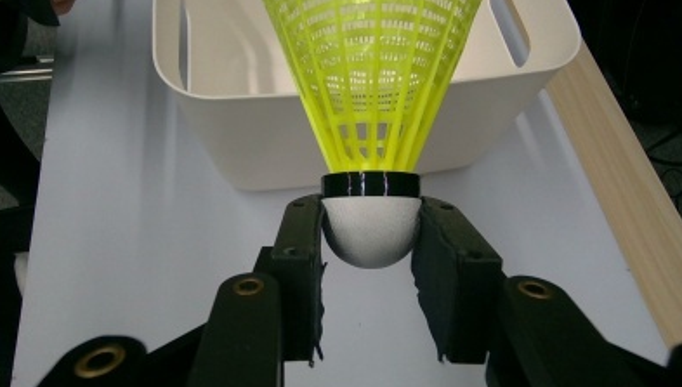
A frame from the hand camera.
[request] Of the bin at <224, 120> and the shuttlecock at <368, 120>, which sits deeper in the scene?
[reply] the bin
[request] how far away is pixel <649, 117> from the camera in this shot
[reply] 1.260 meters
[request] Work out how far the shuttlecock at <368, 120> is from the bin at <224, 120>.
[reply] 0.151 meters
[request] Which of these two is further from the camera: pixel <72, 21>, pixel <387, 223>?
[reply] pixel <72, 21>
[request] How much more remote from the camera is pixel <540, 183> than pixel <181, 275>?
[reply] 0.061 meters
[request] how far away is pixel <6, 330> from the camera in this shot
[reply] 0.344 meters
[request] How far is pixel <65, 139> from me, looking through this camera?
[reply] 0.343 meters
